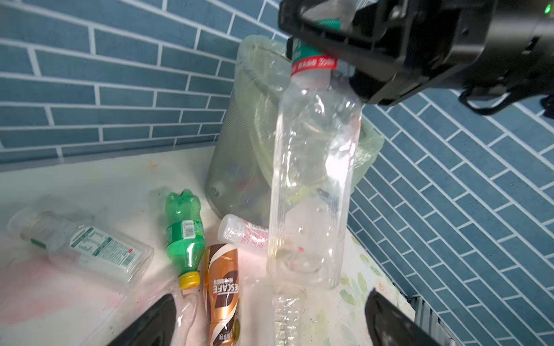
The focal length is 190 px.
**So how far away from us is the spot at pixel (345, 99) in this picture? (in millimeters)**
134 millimeters.

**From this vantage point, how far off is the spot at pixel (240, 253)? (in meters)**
0.419 meters.

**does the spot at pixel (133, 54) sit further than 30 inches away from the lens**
No.

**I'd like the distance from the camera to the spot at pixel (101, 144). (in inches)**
16.0 inches.

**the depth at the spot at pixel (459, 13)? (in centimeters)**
8.8 centimeters.

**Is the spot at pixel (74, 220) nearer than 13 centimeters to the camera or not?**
No.

